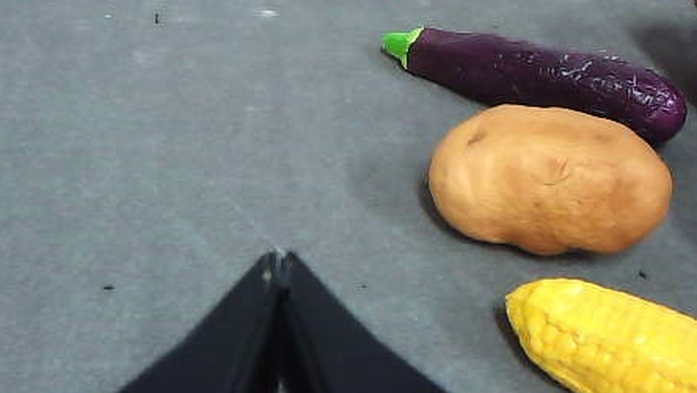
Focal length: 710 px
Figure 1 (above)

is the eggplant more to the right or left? right
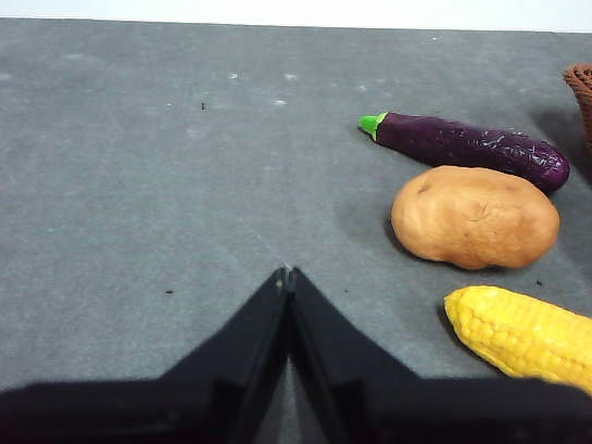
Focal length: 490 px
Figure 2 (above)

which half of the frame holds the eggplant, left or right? right
